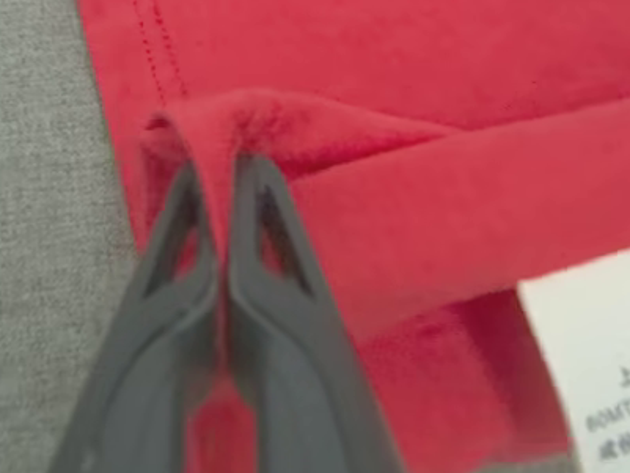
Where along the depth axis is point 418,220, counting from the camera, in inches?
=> ~4.5in
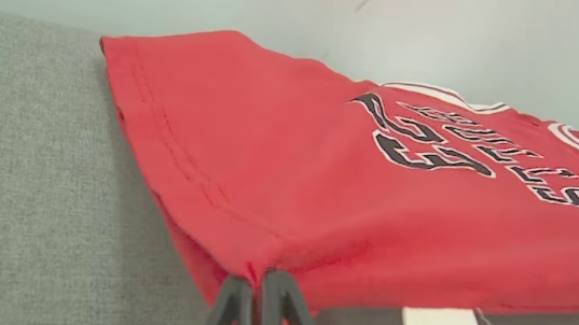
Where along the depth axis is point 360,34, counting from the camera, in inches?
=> ~21.2in
